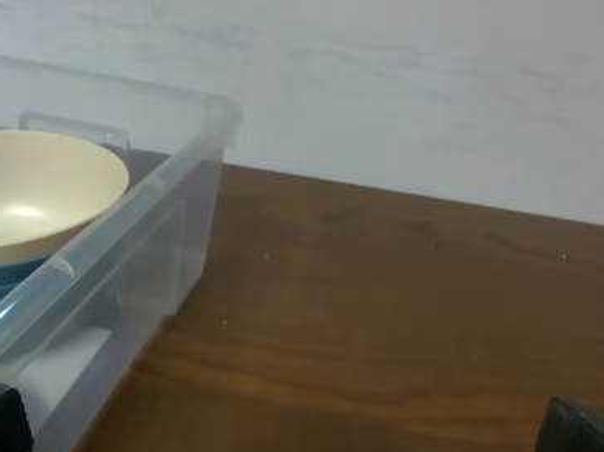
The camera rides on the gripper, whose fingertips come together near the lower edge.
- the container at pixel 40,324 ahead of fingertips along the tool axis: 8.4 cm.
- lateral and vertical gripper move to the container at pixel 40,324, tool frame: Left by 8.2 cm / down by 3.2 cm.
